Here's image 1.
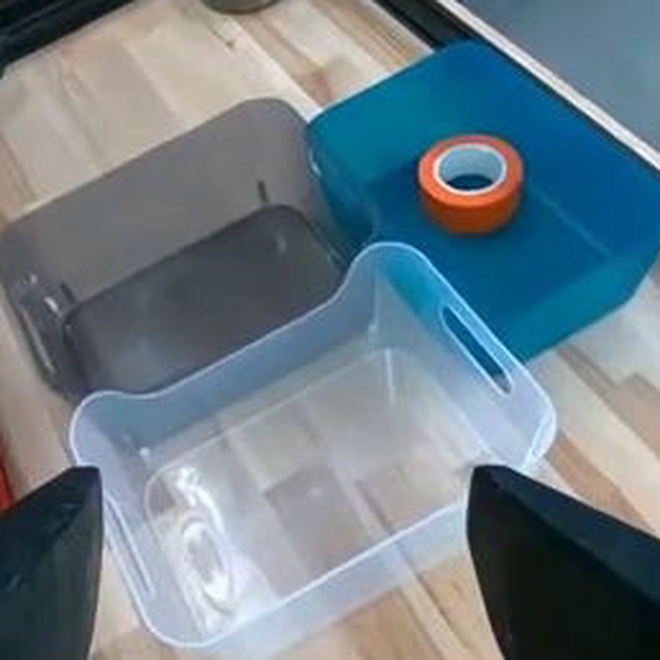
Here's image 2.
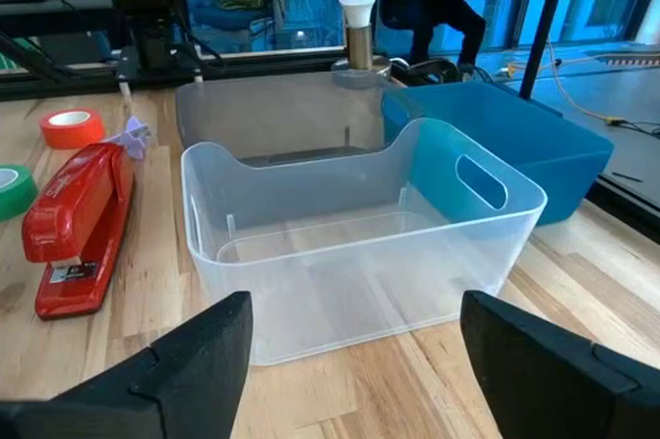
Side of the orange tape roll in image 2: left.
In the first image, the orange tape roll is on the right.
